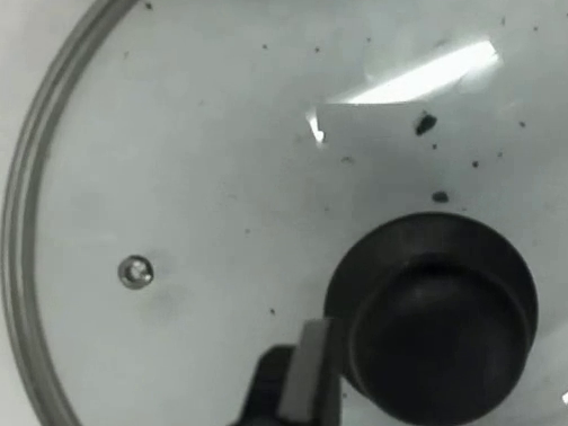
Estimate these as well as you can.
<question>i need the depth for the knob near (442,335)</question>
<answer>0.210 m</answer>
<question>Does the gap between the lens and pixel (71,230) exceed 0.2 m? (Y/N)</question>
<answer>Y</answer>
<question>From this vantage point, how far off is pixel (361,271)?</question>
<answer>0.235 m</answer>
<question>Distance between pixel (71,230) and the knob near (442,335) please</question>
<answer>0.125 m</answer>
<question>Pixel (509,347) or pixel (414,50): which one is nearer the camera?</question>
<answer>Pixel (509,347)</answer>
